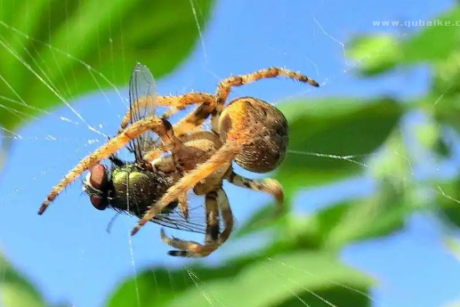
The maximum extent of the spider is roughly 2.2 cm.
